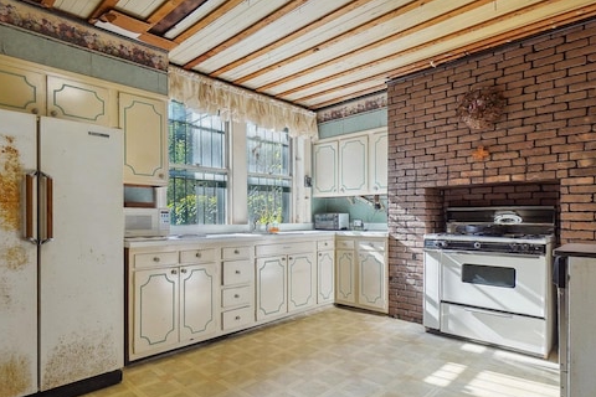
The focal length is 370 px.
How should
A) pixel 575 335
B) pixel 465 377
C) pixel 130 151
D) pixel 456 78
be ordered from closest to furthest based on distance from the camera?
pixel 575 335
pixel 465 377
pixel 130 151
pixel 456 78

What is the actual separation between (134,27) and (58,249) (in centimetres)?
179

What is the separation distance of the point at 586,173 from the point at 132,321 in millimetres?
3652

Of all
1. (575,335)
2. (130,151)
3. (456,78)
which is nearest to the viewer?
(575,335)

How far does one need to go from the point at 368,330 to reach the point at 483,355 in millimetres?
995

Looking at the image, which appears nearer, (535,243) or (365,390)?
(365,390)

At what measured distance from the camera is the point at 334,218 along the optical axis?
483 centimetres

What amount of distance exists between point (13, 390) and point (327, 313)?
2941mm

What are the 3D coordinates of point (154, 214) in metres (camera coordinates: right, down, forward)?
(-1.34, 0.15, 3.39)

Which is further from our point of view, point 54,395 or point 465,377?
point 465,377

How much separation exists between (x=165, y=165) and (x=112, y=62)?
3.00 ft

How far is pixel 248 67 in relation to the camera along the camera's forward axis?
3730mm

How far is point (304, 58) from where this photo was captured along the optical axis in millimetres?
3545

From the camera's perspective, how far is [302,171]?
16.6 ft

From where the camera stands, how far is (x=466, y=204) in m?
3.86

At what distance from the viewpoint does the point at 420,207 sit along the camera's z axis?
3.86 metres

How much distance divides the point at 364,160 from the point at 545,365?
2687 millimetres

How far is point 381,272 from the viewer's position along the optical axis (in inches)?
159

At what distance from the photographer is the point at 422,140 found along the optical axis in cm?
387

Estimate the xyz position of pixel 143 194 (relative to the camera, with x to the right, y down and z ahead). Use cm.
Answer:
(-145, -4, 341)

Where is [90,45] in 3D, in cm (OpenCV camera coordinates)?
(-162, -119, 287)

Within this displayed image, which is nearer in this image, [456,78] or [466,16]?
[466,16]

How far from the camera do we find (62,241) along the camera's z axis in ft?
7.23
